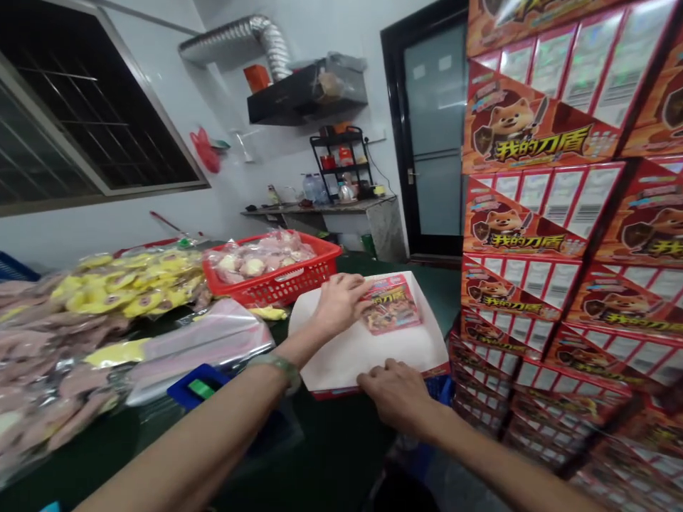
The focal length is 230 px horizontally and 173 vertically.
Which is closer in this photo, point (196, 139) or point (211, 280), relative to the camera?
point (211, 280)

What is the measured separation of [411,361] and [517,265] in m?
0.267

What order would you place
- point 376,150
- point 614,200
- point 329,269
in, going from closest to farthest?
point 614,200, point 329,269, point 376,150

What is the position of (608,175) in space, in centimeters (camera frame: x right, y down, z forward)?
(28.9, -11.7, 21.6)

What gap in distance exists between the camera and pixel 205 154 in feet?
7.096

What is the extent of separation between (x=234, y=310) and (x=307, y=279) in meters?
0.193

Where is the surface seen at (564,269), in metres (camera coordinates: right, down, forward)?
(0.315, 0.026, 0.286)

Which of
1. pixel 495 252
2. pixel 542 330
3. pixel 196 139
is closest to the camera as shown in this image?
pixel 495 252

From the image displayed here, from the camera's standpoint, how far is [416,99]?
1429 mm

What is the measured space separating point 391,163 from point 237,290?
67.11 inches

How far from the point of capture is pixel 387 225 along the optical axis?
1.821m

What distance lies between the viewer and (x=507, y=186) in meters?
0.272

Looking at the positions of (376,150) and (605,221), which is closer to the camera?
(605,221)

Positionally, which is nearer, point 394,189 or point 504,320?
point 504,320

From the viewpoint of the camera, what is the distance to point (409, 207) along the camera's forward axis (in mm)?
1937

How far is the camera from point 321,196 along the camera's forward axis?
2143 millimetres

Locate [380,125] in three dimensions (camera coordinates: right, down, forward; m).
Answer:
(0.277, -1.223, 1.577)

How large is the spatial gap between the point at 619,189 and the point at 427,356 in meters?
0.389

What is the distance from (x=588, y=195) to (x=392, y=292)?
0.298 m

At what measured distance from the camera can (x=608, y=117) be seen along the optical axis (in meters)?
0.195

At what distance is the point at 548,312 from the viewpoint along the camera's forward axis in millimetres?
334

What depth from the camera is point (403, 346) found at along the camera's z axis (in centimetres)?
39.9

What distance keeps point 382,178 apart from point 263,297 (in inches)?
65.37
